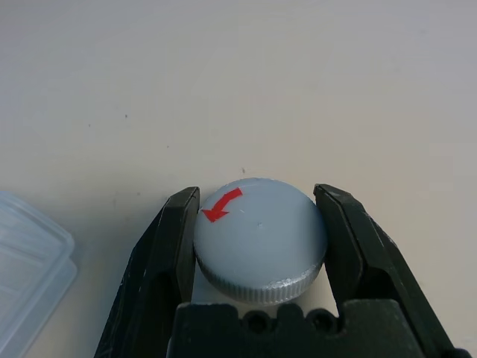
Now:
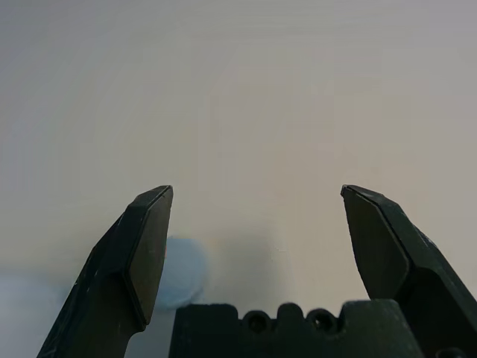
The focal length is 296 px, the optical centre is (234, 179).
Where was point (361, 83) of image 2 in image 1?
out of view
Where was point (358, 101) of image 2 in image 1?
out of view
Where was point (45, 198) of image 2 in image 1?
[86, 110]
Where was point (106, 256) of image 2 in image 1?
on the gripper
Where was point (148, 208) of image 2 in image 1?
on the gripper
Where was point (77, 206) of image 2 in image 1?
[128, 128]
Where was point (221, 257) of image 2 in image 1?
hidden
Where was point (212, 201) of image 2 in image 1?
[324, 163]
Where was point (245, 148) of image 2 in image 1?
[371, 105]
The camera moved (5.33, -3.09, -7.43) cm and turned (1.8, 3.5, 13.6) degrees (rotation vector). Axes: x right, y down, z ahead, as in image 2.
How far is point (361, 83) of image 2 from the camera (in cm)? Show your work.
Match in image 1: out of view, so can't triangulate
Depth ≈ 31.1 cm
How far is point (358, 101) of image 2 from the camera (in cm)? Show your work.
Match in image 1: out of view, so can't triangulate
Depth ≈ 29.2 cm
